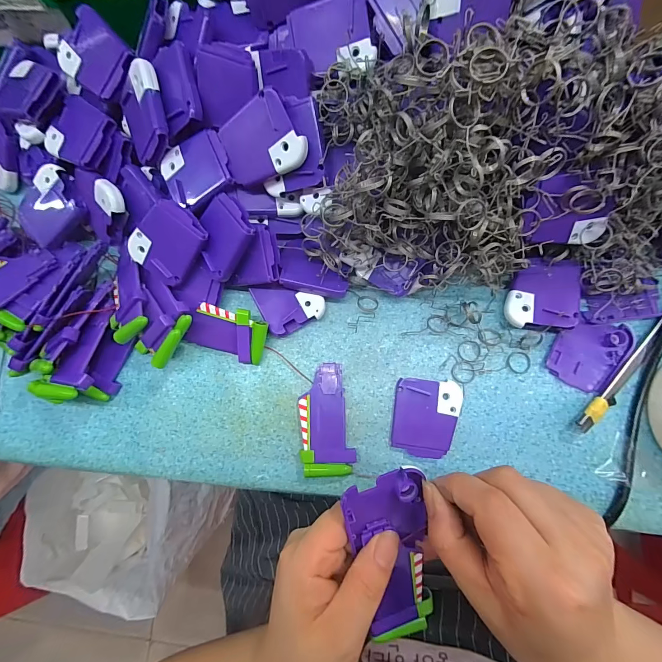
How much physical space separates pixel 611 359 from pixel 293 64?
12.87 inches

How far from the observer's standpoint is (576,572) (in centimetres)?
14.7

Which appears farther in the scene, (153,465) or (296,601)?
(153,465)

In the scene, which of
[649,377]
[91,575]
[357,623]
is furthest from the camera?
[91,575]

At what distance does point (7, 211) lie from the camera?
12.60 inches

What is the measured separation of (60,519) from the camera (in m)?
0.684

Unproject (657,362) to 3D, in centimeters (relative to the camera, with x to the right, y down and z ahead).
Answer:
(25.5, 2.5, 26.7)

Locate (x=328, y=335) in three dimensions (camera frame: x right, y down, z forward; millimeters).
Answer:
(-3, 4, 300)

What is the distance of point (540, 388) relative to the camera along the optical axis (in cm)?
27.9

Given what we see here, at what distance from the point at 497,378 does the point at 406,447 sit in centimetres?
9.5

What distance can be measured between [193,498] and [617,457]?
2.144ft

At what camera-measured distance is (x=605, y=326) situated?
0.915ft

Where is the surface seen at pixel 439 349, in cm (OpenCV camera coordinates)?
(9.2, 1.6, 29.1)

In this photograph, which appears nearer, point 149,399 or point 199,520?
point 149,399

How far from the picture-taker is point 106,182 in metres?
0.277

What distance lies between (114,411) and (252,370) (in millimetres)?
128

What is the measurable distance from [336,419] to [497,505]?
0.140 metres

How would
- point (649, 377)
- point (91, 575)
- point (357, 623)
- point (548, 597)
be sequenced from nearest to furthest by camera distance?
point (548, 597)
point (357, 623)
point (649, 377)
point (91, 575)

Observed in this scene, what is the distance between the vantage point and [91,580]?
601 mm

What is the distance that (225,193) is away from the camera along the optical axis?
0.265 meters

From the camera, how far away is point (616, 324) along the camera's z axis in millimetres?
279

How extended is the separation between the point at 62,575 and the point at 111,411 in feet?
1.927

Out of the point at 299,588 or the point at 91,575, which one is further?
the point at 91,575
